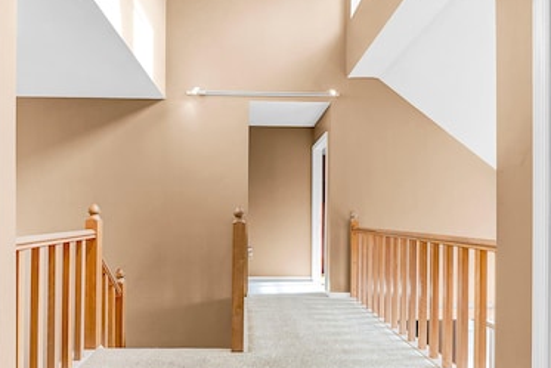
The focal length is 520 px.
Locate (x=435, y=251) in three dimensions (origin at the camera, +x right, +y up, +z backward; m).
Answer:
(1.05, -0.45, -3.44)

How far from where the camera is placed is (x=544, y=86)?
1683 millimetres

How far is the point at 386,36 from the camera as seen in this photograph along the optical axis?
482cm

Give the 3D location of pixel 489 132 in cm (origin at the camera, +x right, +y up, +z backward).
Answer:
(233, 56, -575)

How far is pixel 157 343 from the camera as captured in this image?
5.89m

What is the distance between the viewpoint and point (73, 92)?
231 inches

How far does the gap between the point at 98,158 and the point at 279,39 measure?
2534 millimetres

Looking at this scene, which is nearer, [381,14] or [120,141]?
[381,14]

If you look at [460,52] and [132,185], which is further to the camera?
[132,185]

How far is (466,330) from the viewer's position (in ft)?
9.51

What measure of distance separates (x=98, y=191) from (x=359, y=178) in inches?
120

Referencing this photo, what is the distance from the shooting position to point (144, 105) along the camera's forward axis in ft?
19.9

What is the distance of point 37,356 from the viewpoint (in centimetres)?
247

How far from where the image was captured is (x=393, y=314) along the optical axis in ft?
14.0

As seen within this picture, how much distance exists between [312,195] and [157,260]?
258 cm

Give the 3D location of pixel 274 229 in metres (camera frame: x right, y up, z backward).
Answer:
(-0.02, -0.68, -7.67)

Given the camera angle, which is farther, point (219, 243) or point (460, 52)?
point (219, 243)

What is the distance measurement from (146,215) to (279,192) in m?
2.31

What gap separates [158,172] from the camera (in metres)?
6.06

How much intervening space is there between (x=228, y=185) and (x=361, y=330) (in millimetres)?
2575

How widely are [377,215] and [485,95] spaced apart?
1731mm
